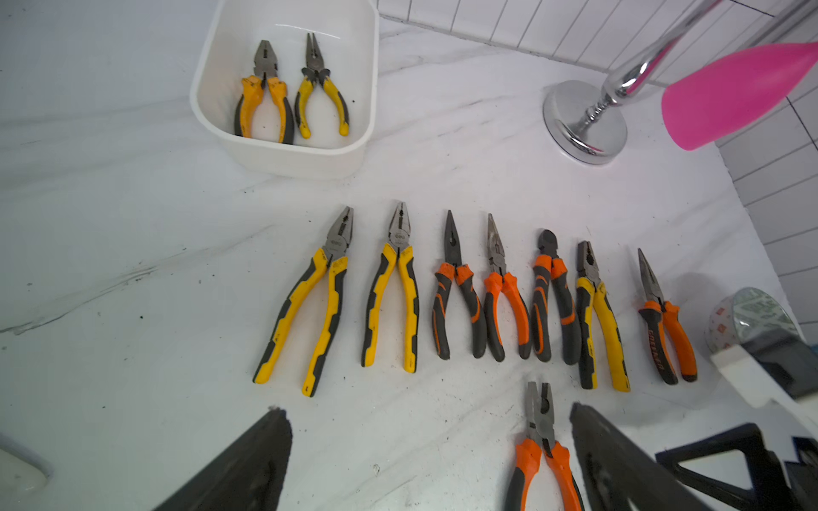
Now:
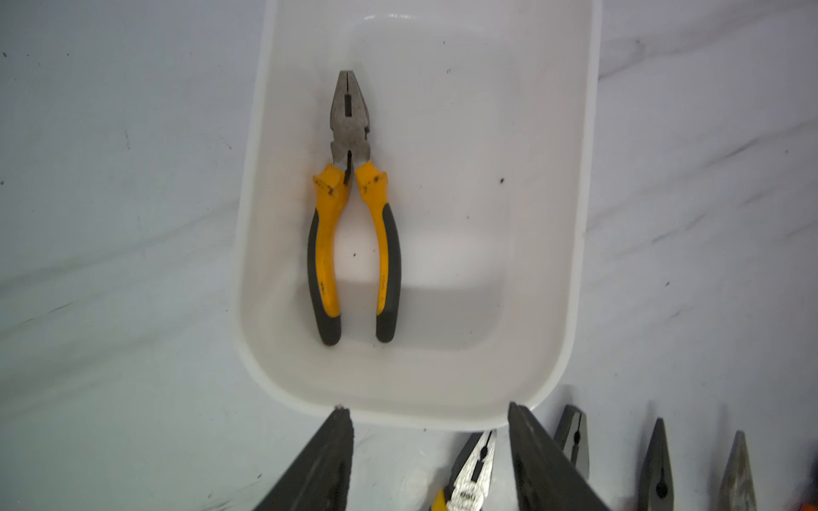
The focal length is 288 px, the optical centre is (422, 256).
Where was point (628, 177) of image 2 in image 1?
[421, 108]
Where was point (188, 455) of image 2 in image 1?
[125, 234]
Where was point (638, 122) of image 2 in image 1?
[424, 86]
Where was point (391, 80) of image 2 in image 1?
[290, 53]
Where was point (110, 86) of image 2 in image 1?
[104, 30]
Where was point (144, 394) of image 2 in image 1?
[94, 194]
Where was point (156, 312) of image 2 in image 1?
[114, 146]
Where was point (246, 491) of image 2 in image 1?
[171, 259]
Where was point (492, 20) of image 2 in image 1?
[346, 38]
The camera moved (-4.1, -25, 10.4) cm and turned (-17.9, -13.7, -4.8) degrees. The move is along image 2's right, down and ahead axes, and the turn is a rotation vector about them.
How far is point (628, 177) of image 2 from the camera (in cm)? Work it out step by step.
In image 1: (421, 108)
Lens distortion: small, but non-square pixels can throw off triangulation
Depth ≈ 20.6 cm
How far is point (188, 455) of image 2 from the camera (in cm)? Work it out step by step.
In image 1: (125, 234)
Lens distortion: small, but non-square pixels can throw off triangulation
Depth ≈ 19.0 cm
